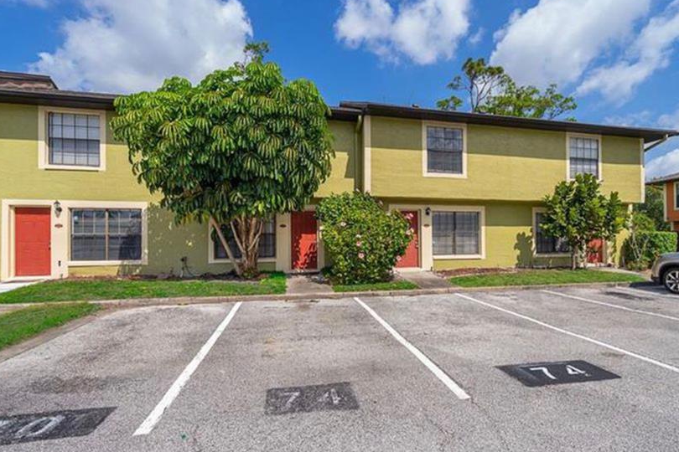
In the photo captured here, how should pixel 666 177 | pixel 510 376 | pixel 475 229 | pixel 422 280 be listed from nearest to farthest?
pixel 510 376 → pixel 422 280 → pixel 475 229 → pixel 666 177

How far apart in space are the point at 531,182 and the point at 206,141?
11265 millimetres

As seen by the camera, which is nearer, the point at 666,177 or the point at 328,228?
the point at 328,228

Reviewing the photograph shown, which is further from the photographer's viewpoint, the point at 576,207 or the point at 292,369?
the point at 576,207

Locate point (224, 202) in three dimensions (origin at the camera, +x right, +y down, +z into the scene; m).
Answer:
(-3.11, -0.62, 10.54)

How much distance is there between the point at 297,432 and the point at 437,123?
1185cm

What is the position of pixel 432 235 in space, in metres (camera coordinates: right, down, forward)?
(3.59, 0.37, 13.81)

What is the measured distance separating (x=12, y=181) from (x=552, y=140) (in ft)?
59.9

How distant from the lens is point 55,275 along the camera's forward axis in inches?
481

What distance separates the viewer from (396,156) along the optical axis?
496 inches

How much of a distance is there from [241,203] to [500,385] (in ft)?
27.1

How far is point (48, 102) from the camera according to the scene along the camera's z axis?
1221cm

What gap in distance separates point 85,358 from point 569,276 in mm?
12719

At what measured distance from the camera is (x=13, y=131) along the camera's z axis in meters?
12.2

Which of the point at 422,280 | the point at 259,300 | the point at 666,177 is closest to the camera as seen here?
the point at 259,300

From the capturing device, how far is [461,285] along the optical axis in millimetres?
10588

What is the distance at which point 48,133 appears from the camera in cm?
1238

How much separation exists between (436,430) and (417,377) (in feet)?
3.81

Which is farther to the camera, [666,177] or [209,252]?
[666,177]

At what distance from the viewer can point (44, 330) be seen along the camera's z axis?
6.86 m

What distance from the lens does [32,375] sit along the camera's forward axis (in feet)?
15.8

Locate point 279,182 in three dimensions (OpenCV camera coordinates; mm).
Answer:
(-1589, -1170, 10369)

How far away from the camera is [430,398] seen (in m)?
3.69
